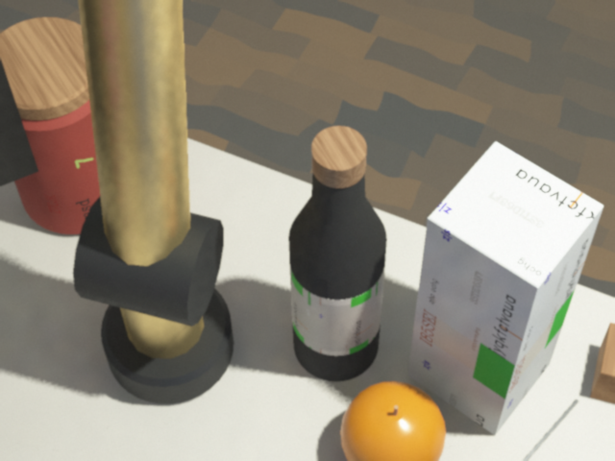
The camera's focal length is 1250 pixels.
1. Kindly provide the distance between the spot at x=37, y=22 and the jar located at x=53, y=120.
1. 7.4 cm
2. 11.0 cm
1. 7.4 cm
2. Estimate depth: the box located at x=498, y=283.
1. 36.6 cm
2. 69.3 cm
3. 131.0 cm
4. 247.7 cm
2. 69.3 cm
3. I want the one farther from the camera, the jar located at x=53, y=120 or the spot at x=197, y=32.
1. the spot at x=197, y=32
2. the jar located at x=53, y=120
1. the spot at x=197, y=32
